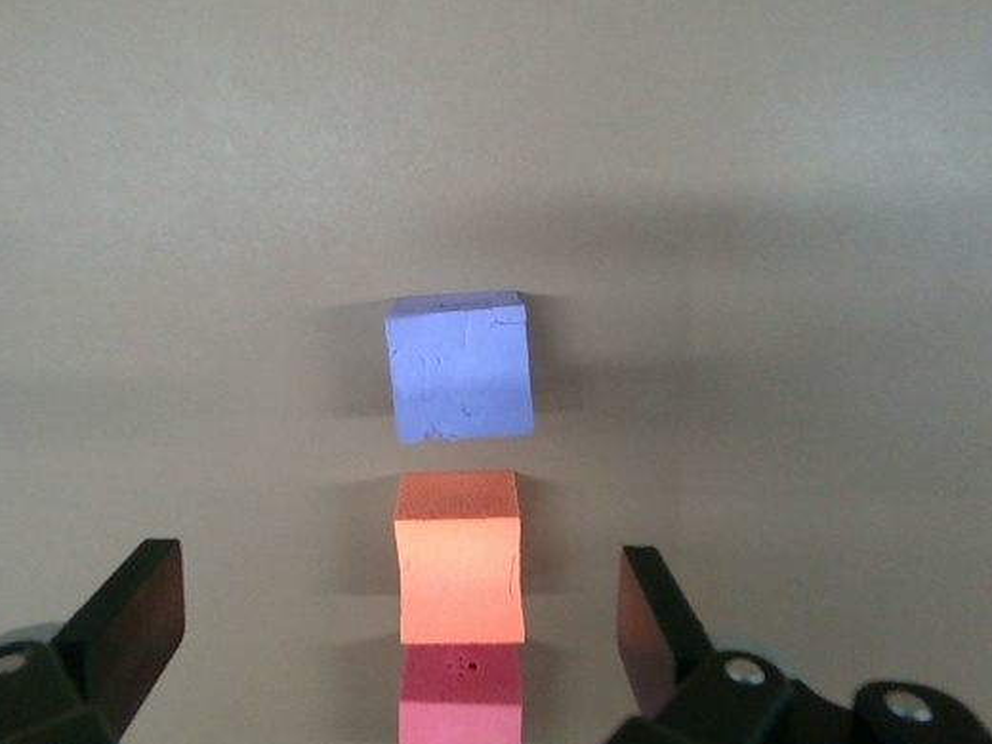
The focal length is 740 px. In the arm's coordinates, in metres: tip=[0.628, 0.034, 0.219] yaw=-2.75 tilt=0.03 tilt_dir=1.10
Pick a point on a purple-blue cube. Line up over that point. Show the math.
Purple-blue cube: pixel (456, 346)
Where the gripper would land: (435, 406)
Offset right in the image ≈ 0.010 m
Offset up in the image ≈ 0.027 m
Image right, in the arm's axes = (cos(yaw), sin(yaw)) = (cos(-2.75), sin(-2.75)) = (-0.924, -0.382)
Image up, in the arm's axes = (-sin(yaw), cos(yaw)) = (0.382, -0.924)
Move = offset right × image right + offset up × image up = 0.010 × (-0.924, -0.382) + 0.027 × (0.382, -0.924) = (0.001, -0.029) m
Goal = tip + move = (0.628, 0.034) + (0.001, -0.029) = (0.629, 0.005) m
Distance to move = √(0.001² + (-0.029)²) = 0.029 m
Lined up before moving (within 0.02 m)? 0.029 ≥ 0.02, so no
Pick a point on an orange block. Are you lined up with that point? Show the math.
Orange block: pixel (456, 517)
Where the gripper would land: (435, 406)
Offset right in the image ≈ 0.008 m
Offset up in the image ≈ -0.055 m
Image right, in the arm's axes = (cos(yaw), sin(yaw)) = (cos(-2.75), sin(-2.75)) = (-0.924, -0.382)
Image up, in the arm's axes = (-sin(yaw), cos(yaw)) = (0.382, -0.924)
Move = offset right × image right + offset up × image up = 0.008 × (-0.924, -0.382) + (-0.055) × (0.382, -0.924) = (-0.028, 0.048) m
Goal = tip + move = (0.628, 0.034) + (-0.028, 0.048) = (0.600, 0.082) m
Distance to move = √((-0.028)² + 0.048²) = 0.056 m
Lined up (within 0.02 m)? 0.056 ≥ 0.02, so no
